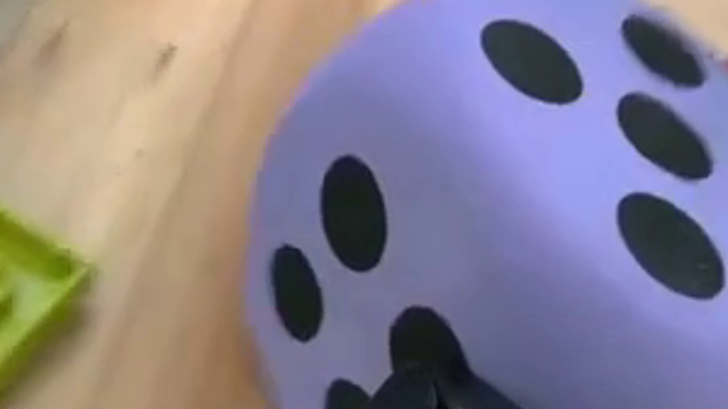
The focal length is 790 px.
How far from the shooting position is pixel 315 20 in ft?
0.781

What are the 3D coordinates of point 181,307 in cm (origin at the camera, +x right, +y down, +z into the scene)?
(-3.9, 2.2, 16.8)

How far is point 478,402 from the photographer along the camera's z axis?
0.090 metres

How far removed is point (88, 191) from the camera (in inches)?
7.06

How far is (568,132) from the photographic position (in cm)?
10.2

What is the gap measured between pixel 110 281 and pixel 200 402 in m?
0.033

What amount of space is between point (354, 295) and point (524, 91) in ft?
0.119

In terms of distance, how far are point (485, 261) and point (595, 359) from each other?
1.7cm

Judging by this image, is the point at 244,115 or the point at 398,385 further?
the point at 244,115

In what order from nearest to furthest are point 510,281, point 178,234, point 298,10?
point 510,281
point 178,234
point 298,10

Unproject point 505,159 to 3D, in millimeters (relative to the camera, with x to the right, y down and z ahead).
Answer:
(17, -5, 95)

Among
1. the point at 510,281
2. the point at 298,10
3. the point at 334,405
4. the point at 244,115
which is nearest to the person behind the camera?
the point at 510,281

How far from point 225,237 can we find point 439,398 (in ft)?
0.325

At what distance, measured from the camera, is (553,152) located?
9.8cm

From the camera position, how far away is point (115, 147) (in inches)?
7.43

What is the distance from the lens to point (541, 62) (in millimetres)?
111

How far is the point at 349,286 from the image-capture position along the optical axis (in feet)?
0.370

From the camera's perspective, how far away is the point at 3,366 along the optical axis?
14.0 centimetres

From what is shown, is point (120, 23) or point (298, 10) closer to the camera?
point (120, 23)

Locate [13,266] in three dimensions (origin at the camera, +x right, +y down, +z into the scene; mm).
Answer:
(-68, 12, 152)

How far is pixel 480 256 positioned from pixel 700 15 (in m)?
0.251

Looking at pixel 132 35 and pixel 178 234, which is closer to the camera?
pixel 178 234

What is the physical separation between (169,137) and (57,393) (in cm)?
7.1
